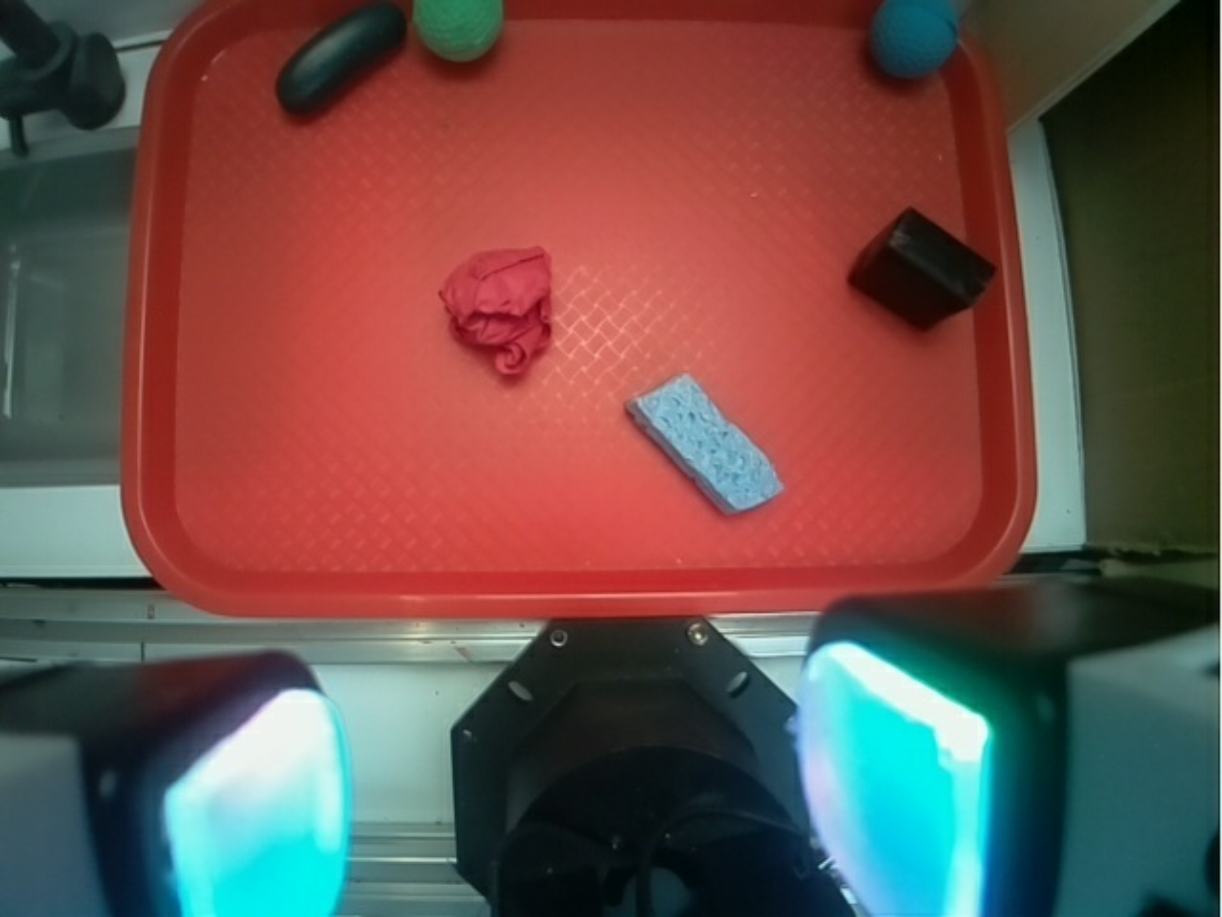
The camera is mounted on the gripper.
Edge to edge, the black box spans 5 centimeters.
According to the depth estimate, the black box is 25 centimeters from the camera.
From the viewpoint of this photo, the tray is 28 centimeters away.
